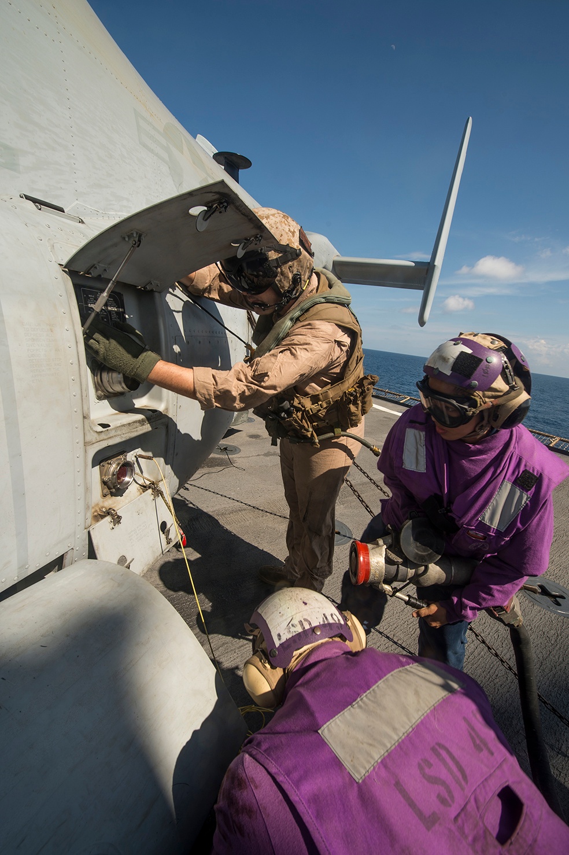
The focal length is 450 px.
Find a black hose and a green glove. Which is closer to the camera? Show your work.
Black hose: pixel (532, 717), depth ≈ 136.5 cm
Green glove: pixel (121, 349), depth ≈ 120.4 cm
Depths: 120.4 < 136.5
Closer to the camera: green glove
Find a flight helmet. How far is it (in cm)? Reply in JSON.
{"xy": [292, 638], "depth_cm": 100.3}
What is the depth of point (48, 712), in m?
0.83
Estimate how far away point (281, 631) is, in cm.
101.8
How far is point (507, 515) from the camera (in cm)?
120.1
